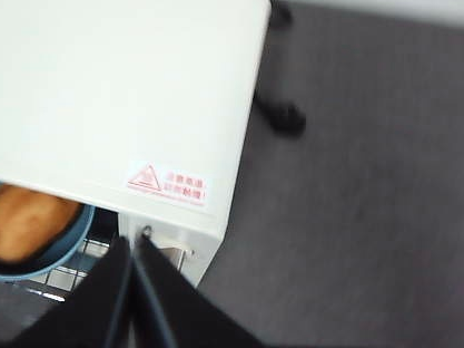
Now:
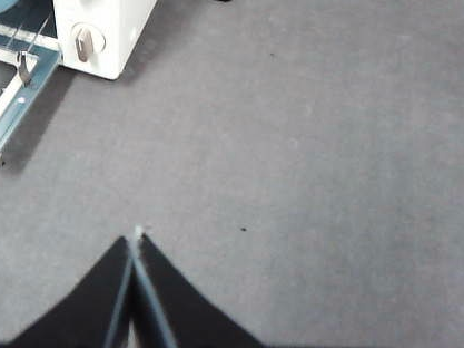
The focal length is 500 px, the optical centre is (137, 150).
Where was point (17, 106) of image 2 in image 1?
out of view
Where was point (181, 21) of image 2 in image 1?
[249, 172]
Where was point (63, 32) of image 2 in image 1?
hidden
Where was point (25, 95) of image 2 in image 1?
hidden
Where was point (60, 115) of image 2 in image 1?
hidden
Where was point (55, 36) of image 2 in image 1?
hidden
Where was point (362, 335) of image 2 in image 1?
out of view
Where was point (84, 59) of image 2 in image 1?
hidden
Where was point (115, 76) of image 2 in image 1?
hidden
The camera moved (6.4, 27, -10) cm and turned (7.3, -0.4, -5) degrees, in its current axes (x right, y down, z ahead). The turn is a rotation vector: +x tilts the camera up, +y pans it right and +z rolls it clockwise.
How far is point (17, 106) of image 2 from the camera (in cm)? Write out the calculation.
Same point in image 1: out of view, so can't triangulate
Depth ≈ 49.8 cm
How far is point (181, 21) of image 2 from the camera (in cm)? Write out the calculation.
Same point in image 1: (249, 172)
Lens distortion: small
With the camera's turn undone = (249, 172) rotated by (-7.3, 0.4, 5) degrees = (249, 247)
Shift in y = 247 - 21 = 226 px
Pixels from centre = 247 - 150 = 97 px
Depth = (focal length · move down - pixels from centre · move ahead) / shift = (500 · 27 - 97 · (-10)) / 226 = (13500 - (-970)) / 226 = 14470 / 226 = 64.0 cm
